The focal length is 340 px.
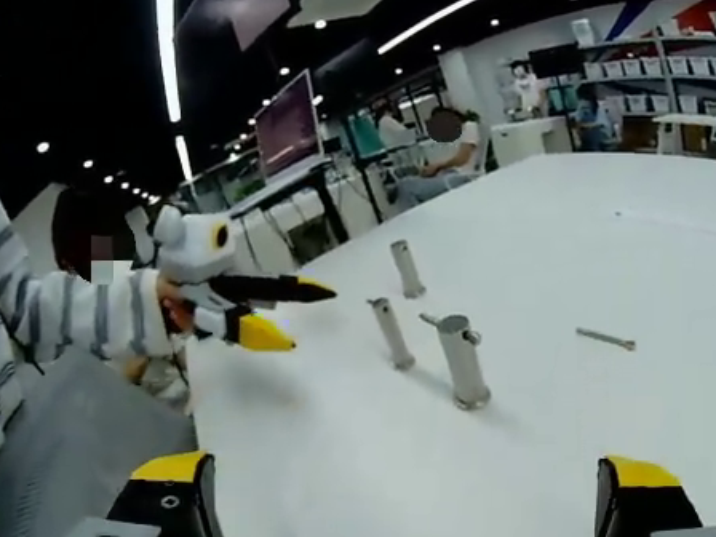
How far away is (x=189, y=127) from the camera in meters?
4.348

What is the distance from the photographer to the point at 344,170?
2.434 m

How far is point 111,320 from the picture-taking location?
29.7 cm

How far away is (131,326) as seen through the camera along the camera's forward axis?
305 millimetres

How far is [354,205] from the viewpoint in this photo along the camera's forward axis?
2.211m

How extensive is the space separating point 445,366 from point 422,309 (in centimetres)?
10.4

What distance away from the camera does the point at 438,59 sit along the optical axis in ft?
17.164

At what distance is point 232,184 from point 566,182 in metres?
5.474

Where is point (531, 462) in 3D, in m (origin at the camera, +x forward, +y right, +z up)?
(0.146, 0.095, -0.106)

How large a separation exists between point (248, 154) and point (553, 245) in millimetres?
5689

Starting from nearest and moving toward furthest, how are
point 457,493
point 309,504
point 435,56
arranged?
1. point 457,493
2. point 309,504
3. point 435,56

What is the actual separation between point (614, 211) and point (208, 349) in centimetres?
66.0

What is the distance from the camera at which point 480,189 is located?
0.772m

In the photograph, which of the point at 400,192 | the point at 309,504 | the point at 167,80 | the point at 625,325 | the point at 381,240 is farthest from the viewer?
the point at 167,80

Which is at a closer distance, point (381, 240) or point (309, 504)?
point (309, 504)

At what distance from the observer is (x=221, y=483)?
0.215m

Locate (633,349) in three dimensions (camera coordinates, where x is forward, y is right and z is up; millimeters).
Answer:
(180, 198, -52)

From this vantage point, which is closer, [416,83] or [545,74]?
[545,74]

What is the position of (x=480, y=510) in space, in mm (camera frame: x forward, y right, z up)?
(133, 61, -124)

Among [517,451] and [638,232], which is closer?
[517,451]

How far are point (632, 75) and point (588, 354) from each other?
539.8 cm

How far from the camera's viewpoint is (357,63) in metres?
1.762

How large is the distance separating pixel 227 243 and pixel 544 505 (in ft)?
1.145
